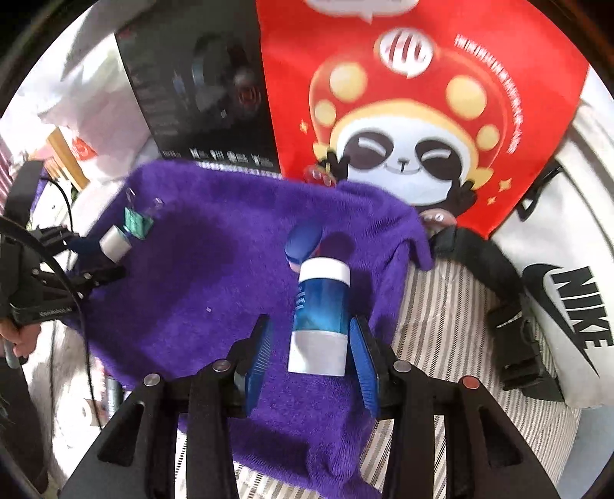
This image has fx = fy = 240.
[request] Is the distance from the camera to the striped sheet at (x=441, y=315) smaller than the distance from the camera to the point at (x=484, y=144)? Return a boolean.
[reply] false
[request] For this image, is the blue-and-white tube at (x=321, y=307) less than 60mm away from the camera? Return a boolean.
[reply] false
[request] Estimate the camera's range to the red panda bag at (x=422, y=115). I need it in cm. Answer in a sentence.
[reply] In camera coordinates, the red panda bag at (x=422, y=115) has a depth of 12.3cm.
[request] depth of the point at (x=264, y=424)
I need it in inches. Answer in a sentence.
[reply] Relative to the camera, the point at (x=264, y=424) sits at a depth of 5.3in.
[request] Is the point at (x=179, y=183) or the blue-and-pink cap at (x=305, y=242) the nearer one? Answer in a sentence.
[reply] In this photo, of the point at (x=179, y=183) and the blue-and-pink cap at (x=305, y=242), the one closer to the camera is the blue-and-pink cap at (x=305, y=242).
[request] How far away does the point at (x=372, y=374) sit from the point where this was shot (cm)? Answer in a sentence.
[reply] The range from the camera to the point at (x=372, y=374) is 7.2cm.
